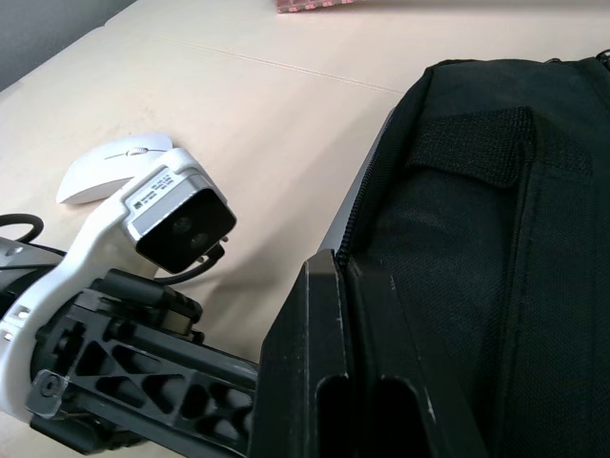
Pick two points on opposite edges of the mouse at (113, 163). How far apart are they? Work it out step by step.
Real size ≈ 10.5 cm
Edge pixels: (57, 202), (159, 133)
Size in pixels = √((159 − 57)² + (202 − 133)²) = 123 px
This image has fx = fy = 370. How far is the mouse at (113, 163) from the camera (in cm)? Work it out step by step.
Depth = focal length × real size ÷ size in pixels = 370 × 10.5 ÷ 123 = 31.6 cm
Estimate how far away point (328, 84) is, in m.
0.330
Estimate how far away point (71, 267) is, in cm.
13.7
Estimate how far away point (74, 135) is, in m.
0.387
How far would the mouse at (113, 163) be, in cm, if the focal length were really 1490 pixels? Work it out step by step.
Depth = focal length × real size ÷ size in pixels = 1490 × 10.5 ÷ 123 = 127.2 cm
